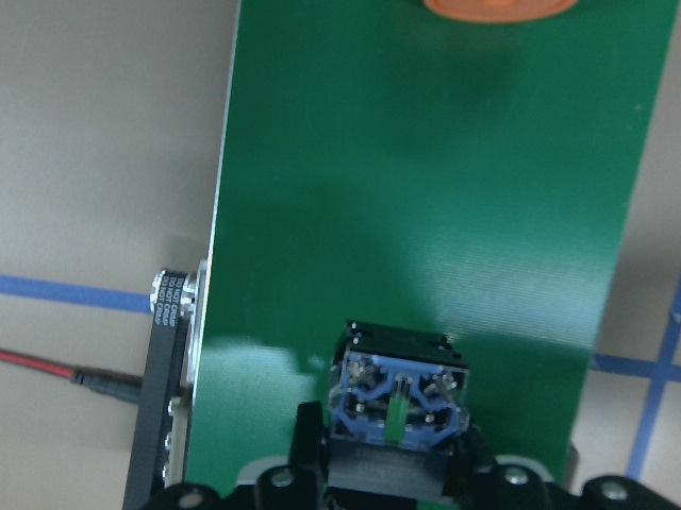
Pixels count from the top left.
Input: how far away is the spot at pixel (358, 371) from the camera in this shot
In millimeters, please. Tell me briefly.
Output: The depth is 132 millimetres.
Input: How far off is the spot at pixel (145, 335) from whoever took this picture? In millimeters, please. Tell me briefly.
Output: 254 millimetres, roughly.
Input: Of the spot at pixel (420, 94) and the spot at pixel (96, 369), which lies nearer to the camera? Tell me briefly.
Output: The nearer one is the spot at pixel (420, 94).
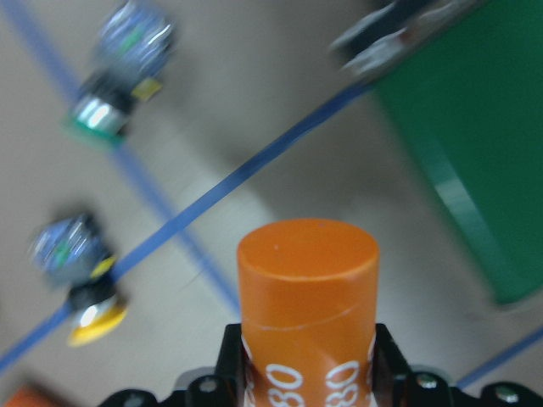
Input: how far away is the spot at pixel (275, 53) from the camera in this shot
In millimeters, please. Tell me briefly.
Output: The depth is 260 millimetres.
Input: How far off is the spot at pixel (381, 142) from whoever took this picture? In millimeters, please. Tell me briefly.
Output: 271 millimetres, roughly.
Input: Of the spot at pixel (37, 164) and the spot at pixel (511, 183), which lies nearer to the camera? Tell me briefly.
Output: The nearer one is the spot at pixel (511, 183).
